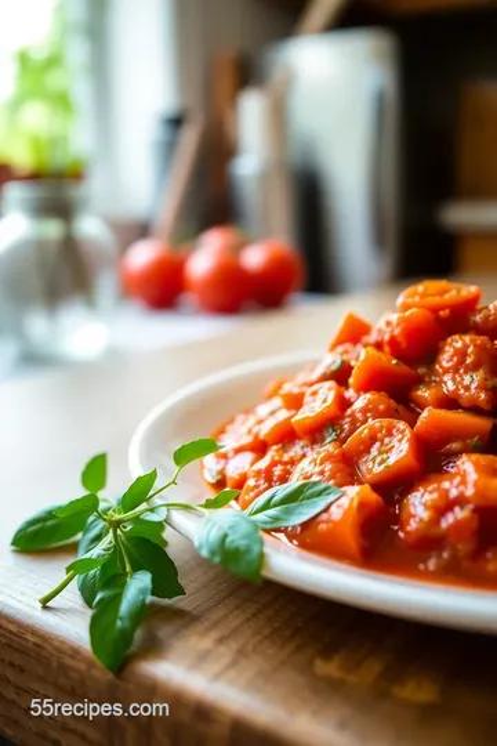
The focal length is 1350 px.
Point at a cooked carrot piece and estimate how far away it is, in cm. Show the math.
Location: (345, 525)
Endpoints: (300, 546), (387, 509)
Size in the image = √((387 − 300)² + (546 − 509)²) = 95 px
Physical size ≈ 3.8 cm
Depth = focal length × physical size / size in the image = 1350 × 3.8 / 95 = 54.0 cm
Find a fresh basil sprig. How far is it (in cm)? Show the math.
Location: (142, 546)
Endpoints: (40, 598), (336, 488)
Size in the image = √((336 − 40)² + (598 − 488)²) = 316 px
Physical size ≈ 12.6 cm
Depth = focal length × physical size / size in the image = 1350 × 12.6 / 316 = 53.8 cm
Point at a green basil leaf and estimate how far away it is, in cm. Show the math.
Location: (119, 618)
Endpoints: (101, 662), (140, 571)
Size in the image = √((140 − 101)² + (662 − 571)²) = 99 px
Physical size ≈ 3.7 cm
Depth = focal length × physical size / size in the image = 1350 × 3.7 / 99 = 50.5 cm
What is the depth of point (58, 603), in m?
0.56
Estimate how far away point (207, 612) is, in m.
0.55
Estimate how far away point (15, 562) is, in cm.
60.2
